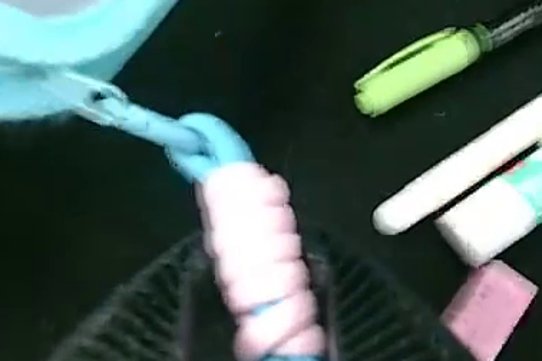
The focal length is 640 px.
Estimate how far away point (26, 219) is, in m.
0.207
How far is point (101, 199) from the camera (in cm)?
21.0
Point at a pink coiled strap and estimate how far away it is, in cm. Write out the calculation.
Pixel: (247, 217)
Edge pixels: (215, 273), (300, 252)
Size in pixels = √((300 − 215)² + (273 − 252)²) = 88 px
Real size ≈ 1.6 cm
Depth = focal length × real size / size in pixels = 640 × 1.6 / 88 = 11.6 cm
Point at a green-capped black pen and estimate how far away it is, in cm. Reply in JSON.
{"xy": [445, 52], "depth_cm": 22.5}
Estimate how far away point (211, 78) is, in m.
0.220
